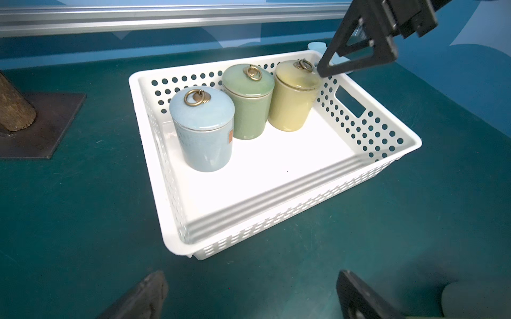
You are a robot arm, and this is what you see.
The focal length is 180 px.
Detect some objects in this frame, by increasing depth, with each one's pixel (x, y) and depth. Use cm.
light blue ceramic jar: [202, 117], 20.3 cm
green ceramic jar: [250, 88], 24.1 cm
yellow ceramic jar: [297, 84], 25.9 cm
white plastic basket: [347, 137], 33.1 cm

